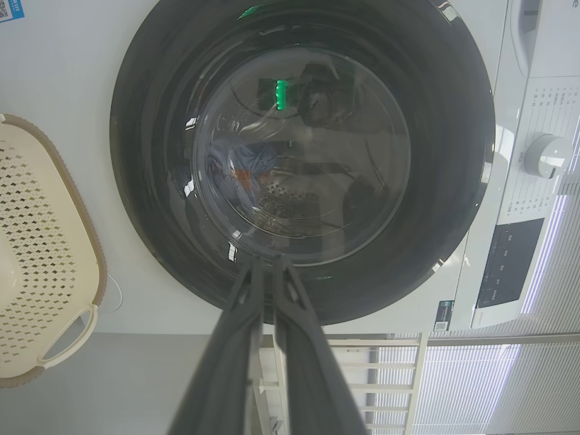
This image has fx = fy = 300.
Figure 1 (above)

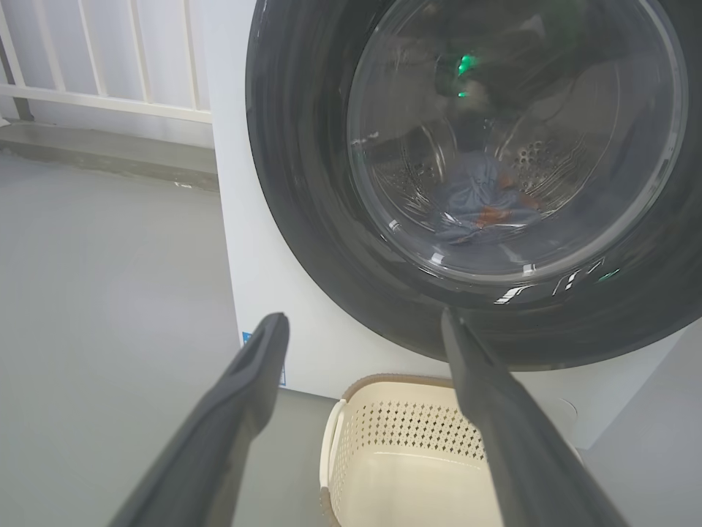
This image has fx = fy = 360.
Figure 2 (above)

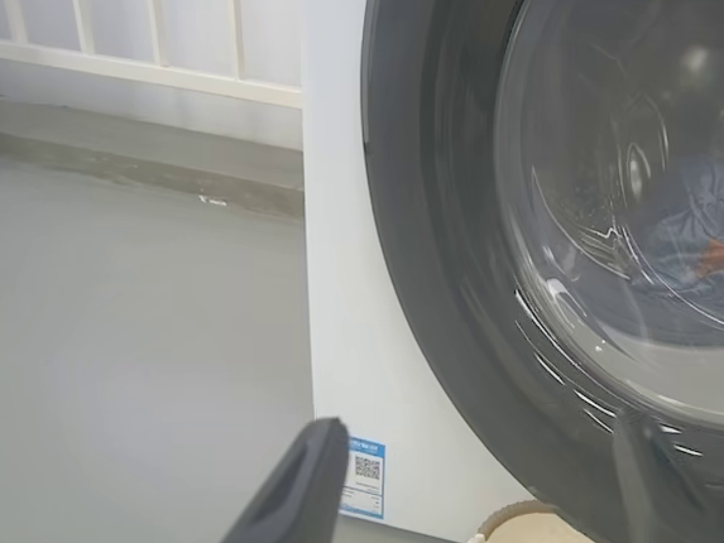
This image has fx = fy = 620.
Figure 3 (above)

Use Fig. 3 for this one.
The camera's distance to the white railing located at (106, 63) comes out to 158.7cm.
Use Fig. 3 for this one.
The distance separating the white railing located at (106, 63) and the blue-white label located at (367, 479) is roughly 129.3cm.
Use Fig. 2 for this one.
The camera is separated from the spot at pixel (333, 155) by 39.2cm.
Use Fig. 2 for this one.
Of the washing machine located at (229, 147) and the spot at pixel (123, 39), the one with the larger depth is the spot at pixel (123, 39).
